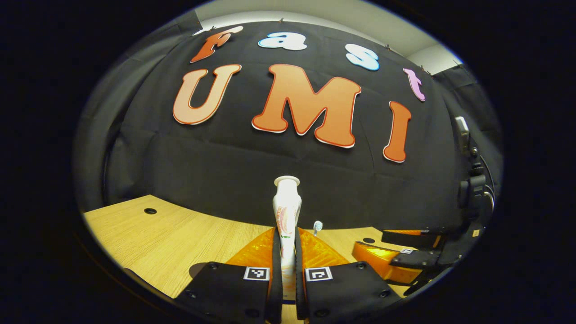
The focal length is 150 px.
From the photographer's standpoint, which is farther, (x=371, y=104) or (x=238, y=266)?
(x=371, y=104)

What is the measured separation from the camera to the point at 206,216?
0.516 m

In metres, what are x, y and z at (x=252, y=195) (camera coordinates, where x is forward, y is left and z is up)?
(0.532, 0.139, -0.126)

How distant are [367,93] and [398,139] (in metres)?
0.292

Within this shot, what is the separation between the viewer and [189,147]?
0.482m

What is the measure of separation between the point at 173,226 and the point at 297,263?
0.533 meters

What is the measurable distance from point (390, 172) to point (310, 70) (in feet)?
2.084

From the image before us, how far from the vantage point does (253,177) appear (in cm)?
52.3

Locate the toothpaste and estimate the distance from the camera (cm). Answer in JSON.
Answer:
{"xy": [286, 211], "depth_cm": 12.7}

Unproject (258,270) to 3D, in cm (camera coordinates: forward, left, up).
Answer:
(6.0, 1.7, -6.7)

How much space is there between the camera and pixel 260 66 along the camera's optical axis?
45.8 centimetres

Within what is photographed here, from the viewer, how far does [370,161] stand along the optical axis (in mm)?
547

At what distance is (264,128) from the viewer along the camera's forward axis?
496 mm

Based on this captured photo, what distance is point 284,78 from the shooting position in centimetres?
46.7

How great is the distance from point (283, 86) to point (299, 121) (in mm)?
176

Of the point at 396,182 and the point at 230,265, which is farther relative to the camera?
the point at 396,182

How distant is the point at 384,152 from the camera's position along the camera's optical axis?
545 mm

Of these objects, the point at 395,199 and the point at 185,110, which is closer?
the point at 185,110
